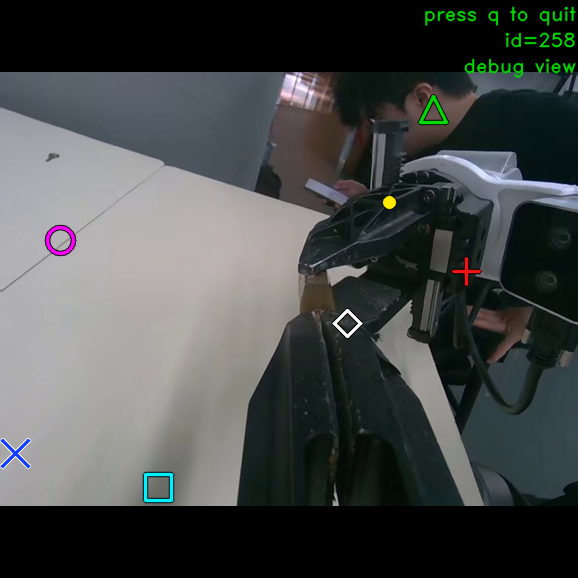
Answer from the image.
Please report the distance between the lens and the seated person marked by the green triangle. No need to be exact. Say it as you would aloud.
seventy-six centimetres
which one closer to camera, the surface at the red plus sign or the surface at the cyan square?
the surface at the red plus sign
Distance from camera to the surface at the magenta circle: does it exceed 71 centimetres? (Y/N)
N
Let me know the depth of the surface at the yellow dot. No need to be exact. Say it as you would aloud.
thirteen centimetres
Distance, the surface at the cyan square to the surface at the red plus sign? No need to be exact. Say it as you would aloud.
nineteen centimetres
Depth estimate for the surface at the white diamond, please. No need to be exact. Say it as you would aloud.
eight centimetres
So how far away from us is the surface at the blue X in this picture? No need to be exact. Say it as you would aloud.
nineteen centimetres
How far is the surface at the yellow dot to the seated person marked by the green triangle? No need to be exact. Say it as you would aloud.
seventy-seven centimetres
